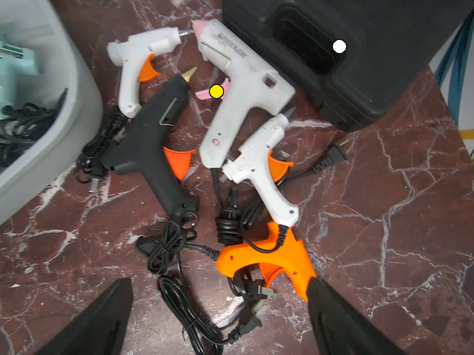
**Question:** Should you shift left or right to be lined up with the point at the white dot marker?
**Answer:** right

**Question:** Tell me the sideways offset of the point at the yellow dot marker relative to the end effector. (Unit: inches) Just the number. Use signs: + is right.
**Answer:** -0.2

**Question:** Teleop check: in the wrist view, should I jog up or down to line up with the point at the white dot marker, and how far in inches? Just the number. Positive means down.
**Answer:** -4.3

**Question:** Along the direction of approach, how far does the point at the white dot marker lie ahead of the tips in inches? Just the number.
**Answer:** 7.8

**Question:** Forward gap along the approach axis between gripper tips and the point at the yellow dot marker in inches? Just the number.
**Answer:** 8.8

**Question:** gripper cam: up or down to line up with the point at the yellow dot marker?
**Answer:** up

